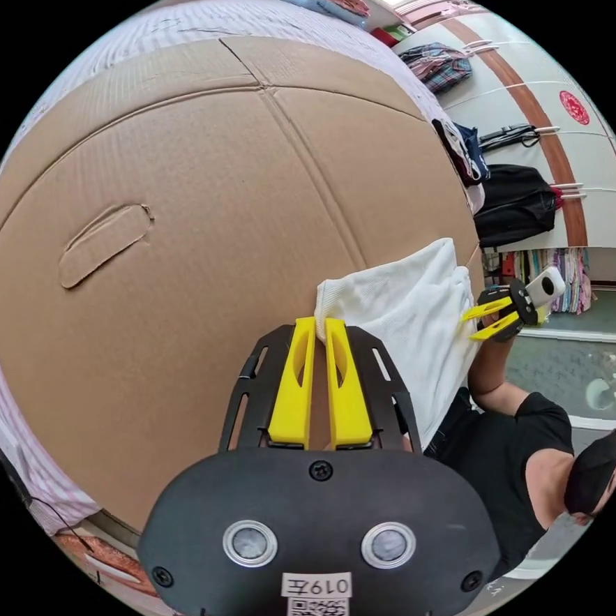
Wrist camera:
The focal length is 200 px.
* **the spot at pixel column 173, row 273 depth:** 186mm
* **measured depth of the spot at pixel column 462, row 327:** 386mm
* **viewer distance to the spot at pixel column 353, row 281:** 273mm
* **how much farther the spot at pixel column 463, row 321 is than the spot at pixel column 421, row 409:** 82mm
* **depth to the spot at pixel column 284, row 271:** 249mm
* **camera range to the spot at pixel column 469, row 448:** 349mm
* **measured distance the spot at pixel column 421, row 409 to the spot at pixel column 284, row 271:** 344mm
